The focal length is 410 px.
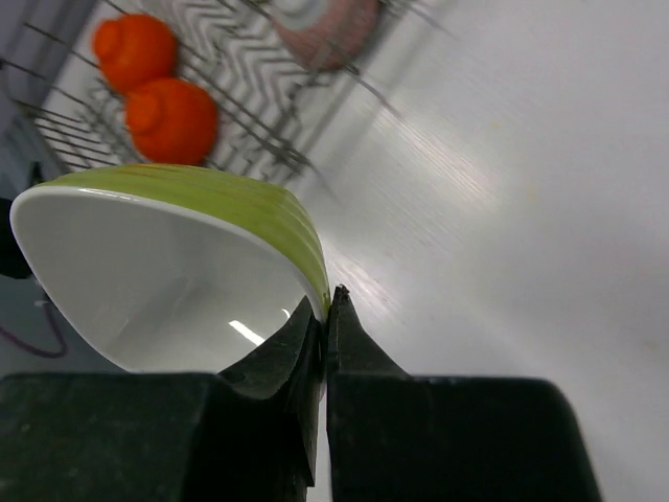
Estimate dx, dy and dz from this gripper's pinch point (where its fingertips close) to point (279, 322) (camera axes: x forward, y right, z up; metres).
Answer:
(0.026, -0.021, -0.013)

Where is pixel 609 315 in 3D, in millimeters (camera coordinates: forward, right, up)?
(317, 208, -52)

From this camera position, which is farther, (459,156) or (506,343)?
(459,156)

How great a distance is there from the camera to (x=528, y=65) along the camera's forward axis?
354 mm

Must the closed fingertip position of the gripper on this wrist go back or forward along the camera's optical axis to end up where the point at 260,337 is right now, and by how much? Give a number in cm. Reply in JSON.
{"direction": "forward", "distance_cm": 3.2}

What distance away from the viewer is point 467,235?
0.37 m

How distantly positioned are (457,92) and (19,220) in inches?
14.00

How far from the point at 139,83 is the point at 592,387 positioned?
0.58 m

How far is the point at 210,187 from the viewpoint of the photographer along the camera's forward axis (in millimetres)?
115

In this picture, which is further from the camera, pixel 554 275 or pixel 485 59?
pixel 485 59

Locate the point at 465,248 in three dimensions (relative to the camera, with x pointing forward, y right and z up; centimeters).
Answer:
(36.7, 11.0, 0.0)

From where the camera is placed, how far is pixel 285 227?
0.387 ft

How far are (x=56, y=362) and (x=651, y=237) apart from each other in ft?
2.41

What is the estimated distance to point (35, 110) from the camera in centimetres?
67.4

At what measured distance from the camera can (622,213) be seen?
1.044 feet

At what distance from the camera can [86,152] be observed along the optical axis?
603 millimetres

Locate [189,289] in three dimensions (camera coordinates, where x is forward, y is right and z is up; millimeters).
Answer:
(175, -65, -17)

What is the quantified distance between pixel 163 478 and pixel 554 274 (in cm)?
35.9

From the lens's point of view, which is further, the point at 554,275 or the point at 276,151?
the point at 276,151

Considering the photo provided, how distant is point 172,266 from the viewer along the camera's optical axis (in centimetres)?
16.7

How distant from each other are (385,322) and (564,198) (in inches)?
7.50

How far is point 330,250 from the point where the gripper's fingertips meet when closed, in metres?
0.28

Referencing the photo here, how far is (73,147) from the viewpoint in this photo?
0.61 metres

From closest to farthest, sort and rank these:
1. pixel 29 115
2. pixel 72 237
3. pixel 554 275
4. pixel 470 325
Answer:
pixel 72 237, pixel 554 275, pixel 470 325, pixel 29 115

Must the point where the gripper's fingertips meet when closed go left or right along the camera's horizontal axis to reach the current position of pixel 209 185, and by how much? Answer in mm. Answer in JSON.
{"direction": "left", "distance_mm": 32}

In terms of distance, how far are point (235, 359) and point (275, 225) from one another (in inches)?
3.59

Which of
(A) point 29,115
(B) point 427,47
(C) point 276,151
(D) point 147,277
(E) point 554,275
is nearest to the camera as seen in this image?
(D) point 147,277
